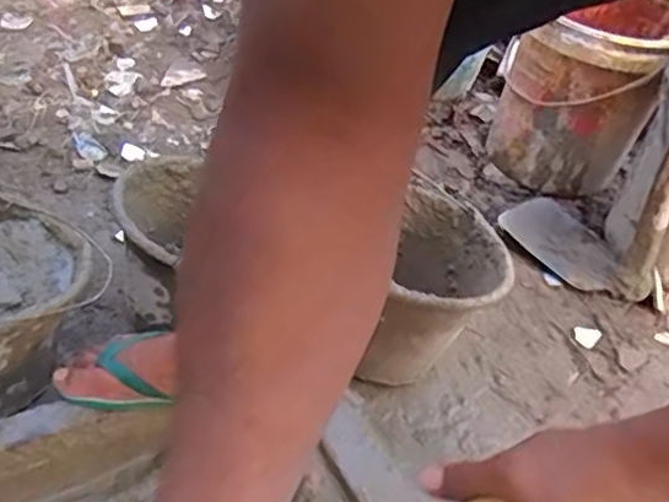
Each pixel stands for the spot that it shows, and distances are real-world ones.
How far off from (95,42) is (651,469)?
164.6 cm

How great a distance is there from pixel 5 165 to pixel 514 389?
100.3cm

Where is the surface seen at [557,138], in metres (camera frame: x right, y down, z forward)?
(0.430, -0.229, 1.454)

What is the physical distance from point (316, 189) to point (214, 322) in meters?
0.072

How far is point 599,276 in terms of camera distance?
137.1 centimetres

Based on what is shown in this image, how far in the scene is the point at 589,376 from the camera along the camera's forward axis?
1181 mm

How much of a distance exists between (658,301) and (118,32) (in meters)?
1.382

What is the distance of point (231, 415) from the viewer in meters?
0.291

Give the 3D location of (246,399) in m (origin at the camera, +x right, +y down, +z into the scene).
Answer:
(-0.039, 0.062, 0.291)

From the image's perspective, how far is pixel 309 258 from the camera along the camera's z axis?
0.993 ft

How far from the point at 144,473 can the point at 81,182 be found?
661 millimetres

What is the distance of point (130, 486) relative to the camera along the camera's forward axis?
2.684 ft

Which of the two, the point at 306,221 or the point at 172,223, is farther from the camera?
the point at 172,223

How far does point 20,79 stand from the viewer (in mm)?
1495

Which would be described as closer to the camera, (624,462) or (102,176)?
(624,462)

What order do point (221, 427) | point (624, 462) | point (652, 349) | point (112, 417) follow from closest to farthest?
1. point (221, 427)
2. point (624, 462)
3. point (112, 417)
4. point (652, 349)

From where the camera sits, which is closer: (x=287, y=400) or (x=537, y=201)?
(x=287, y=400)

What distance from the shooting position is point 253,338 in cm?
29.4

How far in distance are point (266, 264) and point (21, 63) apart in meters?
1.515

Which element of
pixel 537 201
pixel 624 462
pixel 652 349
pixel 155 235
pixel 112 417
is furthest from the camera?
pixel 537 201

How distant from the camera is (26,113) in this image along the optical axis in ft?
4.651

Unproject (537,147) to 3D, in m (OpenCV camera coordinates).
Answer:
(0.398, -0.214, 1.480)

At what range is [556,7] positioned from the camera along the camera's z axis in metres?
0.570
